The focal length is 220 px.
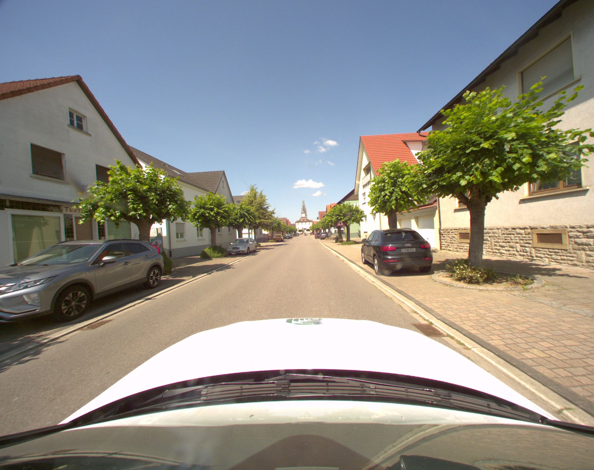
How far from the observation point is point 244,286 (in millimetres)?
6902

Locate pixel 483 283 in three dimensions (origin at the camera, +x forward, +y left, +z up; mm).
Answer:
(5882, -4816, -1287)

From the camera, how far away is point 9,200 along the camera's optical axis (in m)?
7.69

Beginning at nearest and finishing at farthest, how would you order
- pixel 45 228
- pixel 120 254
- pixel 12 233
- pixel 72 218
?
pixel 120 254, pixel 12 233, pixel 45 228, pixel 72 218

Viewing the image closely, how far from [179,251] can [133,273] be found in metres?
12.6

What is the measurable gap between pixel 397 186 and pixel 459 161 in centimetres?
547

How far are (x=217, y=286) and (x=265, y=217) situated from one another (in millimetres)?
24193

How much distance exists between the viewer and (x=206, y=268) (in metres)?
11.7

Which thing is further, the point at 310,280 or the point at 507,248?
the point at 507,248

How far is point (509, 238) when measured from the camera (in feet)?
28.2

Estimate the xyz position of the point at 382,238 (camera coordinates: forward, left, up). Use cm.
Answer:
(768, -281, -15)

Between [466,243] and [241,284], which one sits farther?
[466,243]

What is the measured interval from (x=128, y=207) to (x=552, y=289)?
483 inches

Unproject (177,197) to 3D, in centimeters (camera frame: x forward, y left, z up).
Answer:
(1002, 555, 163)

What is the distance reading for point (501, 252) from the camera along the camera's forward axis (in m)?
9.03

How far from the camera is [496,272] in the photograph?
6.62 m

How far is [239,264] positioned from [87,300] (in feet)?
25.7

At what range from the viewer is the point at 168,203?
913 cm

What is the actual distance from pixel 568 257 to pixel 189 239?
22.0 meters

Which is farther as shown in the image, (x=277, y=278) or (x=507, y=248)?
(x=507, y=248)

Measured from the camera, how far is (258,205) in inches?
1115

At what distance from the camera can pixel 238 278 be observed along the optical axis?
833 cm

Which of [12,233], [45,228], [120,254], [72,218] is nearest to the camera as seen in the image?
[120,254]
